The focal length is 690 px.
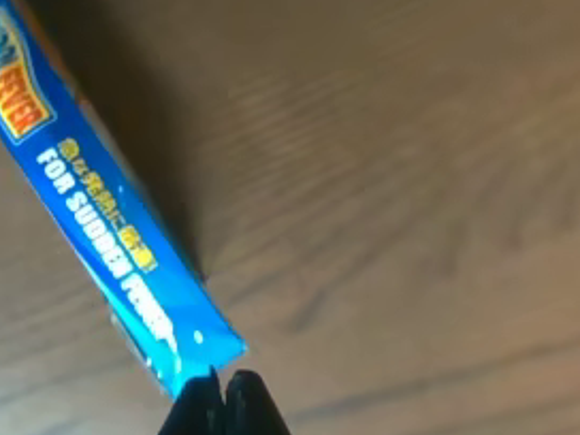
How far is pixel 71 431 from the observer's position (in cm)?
28.0

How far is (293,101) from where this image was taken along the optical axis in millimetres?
302

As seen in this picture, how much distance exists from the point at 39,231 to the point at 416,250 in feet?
0.543

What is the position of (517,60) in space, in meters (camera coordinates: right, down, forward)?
(0.106, -0.074, 0.333)

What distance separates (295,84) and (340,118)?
2.5 centimetres

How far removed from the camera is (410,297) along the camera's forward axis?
1.054 ft

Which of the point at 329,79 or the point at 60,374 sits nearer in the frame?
the point at 60,374

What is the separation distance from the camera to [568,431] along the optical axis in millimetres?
348

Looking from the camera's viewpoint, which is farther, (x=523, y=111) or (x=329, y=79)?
(x=523, y=111)

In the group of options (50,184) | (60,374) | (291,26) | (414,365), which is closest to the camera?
(50,184)

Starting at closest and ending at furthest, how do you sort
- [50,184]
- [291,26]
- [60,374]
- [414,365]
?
1. [50,184]
2. [60,374]
3. [291,26]
4. [414,365]

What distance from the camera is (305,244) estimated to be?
1.004ft

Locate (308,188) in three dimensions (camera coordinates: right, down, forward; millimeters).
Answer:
(7, -13, 305)

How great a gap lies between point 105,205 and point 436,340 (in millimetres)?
193

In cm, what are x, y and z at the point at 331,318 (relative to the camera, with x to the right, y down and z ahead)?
(1.7, 4.4, 31.1)

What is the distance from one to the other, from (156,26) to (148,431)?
170 mm

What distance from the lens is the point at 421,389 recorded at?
325 mm

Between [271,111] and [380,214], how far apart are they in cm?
6.7

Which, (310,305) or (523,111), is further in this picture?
(523,111)

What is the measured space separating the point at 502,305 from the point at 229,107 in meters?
0.157

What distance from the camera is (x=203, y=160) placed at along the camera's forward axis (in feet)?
0.957

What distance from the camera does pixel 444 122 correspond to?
323mm

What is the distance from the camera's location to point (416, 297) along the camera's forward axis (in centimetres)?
32.2
